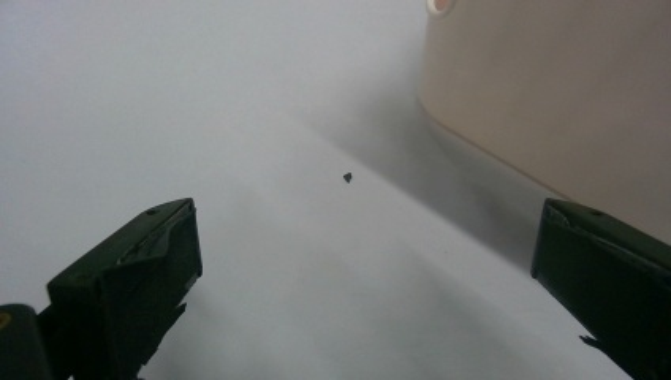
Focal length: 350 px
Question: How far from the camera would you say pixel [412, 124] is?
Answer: Its depth is about 164mm.

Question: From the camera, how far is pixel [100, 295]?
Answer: Roughly 56mm from the viewpoint.

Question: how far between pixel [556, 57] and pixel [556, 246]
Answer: Estimated: 56mm.

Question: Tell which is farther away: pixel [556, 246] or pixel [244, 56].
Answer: My answer is pixel [244, 56].

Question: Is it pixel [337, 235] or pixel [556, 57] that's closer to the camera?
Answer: Should be pixel [556, 57].

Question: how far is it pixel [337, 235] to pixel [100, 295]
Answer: Roughly 90mm.

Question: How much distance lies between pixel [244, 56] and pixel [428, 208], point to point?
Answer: It's about 128mm.

